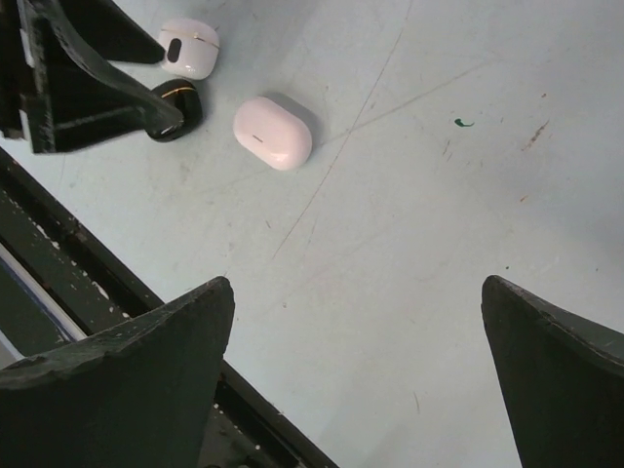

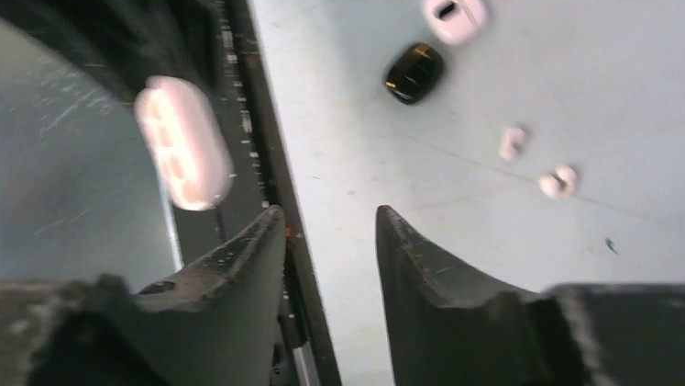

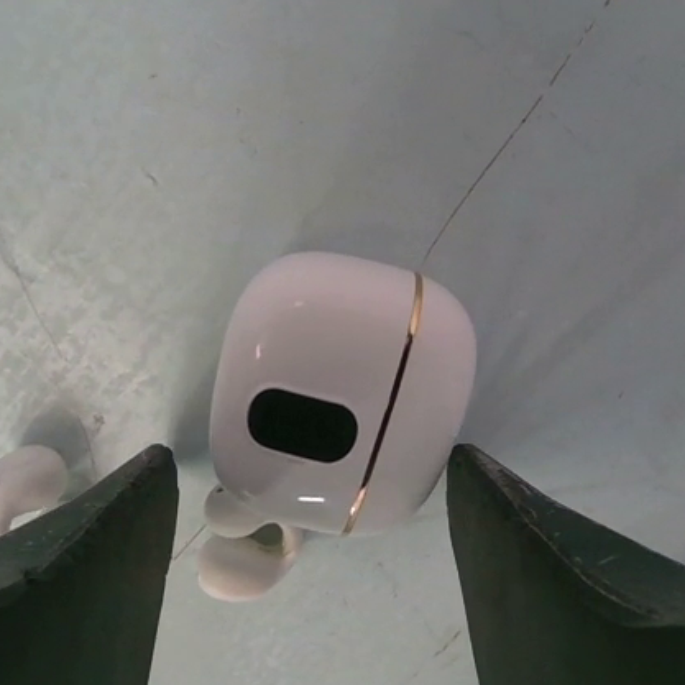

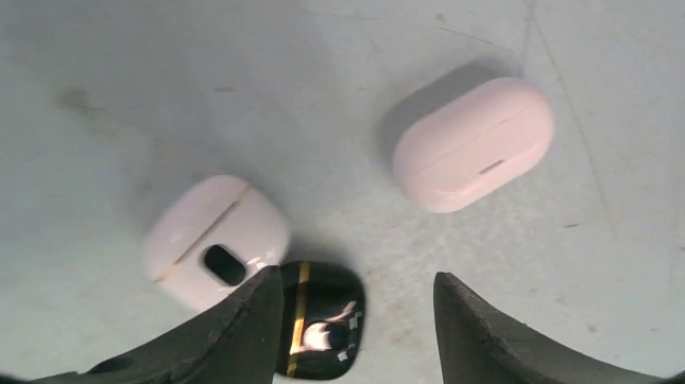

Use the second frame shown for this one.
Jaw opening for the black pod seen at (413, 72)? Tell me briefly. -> Edge to edge, the black pod seen at (413, 72) spans 5.2 centimetres.
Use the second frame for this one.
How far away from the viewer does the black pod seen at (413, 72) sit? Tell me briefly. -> The black pod seen at (413, 72) has a depth from the camera of 34.4 centimetres.
